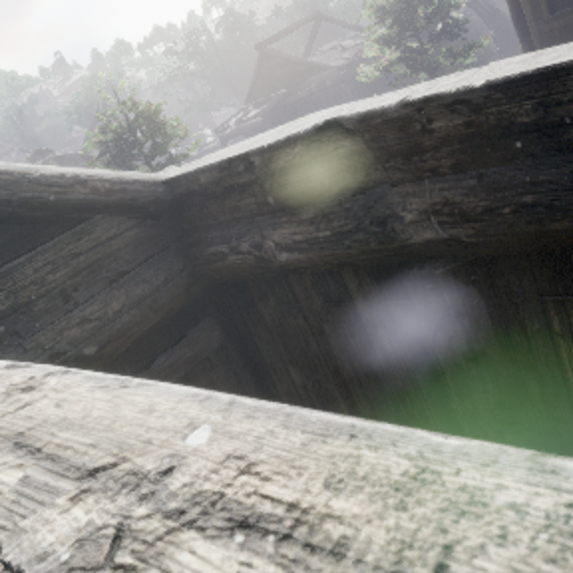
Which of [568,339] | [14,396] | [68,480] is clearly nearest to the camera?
[68,480]

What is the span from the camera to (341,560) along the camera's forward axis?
0.69 m

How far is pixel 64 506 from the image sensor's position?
3.38 ft

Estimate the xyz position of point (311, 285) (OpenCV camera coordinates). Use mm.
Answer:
(175, -20, 4013)

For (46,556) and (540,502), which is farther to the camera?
(46,556)

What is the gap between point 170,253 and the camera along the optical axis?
4.40m

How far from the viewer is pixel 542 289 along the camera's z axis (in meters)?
2.96

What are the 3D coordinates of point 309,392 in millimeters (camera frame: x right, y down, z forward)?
(197, 773, 4823)

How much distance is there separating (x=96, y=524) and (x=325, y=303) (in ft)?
10.3

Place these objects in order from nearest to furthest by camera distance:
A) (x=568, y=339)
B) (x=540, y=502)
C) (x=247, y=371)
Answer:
(x=540, y=502) → (x=568, y=339) → (x=247, y=371)

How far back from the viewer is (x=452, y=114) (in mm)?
2598

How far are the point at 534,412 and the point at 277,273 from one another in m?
1.74

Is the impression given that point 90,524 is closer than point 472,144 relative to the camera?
Yes

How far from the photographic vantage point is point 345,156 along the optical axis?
3094 millimetres

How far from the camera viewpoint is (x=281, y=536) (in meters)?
0.76

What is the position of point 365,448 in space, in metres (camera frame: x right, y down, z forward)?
(0.11, 0.21, 0.84)

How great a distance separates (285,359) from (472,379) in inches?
65.7

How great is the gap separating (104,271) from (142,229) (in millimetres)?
375

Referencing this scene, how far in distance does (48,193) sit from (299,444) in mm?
3257

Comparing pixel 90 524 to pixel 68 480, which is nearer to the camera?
pixel 90 524

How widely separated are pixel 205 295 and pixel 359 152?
2084 mm

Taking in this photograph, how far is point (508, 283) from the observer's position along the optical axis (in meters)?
3.06

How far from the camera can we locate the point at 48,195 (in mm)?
3787
